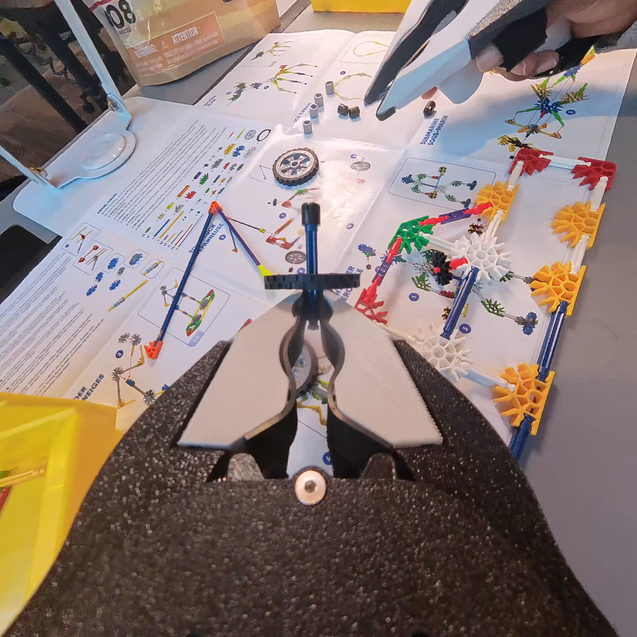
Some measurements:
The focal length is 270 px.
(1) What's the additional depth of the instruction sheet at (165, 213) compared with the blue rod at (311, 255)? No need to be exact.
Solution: Roughly 0.15 meters
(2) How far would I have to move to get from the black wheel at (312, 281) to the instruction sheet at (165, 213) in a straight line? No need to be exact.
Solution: Roughly 0.25 meters
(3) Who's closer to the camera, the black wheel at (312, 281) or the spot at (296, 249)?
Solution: The black wheel at (312, 281)
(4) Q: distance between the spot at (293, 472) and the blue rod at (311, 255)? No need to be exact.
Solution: Roughly 0.13 meters
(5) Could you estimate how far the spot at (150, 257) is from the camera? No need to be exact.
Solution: Roughly 0.25 meters
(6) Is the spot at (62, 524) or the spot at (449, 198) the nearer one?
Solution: The spot at (62, 524)
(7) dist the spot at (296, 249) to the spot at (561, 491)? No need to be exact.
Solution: Roughly 0.22 meters
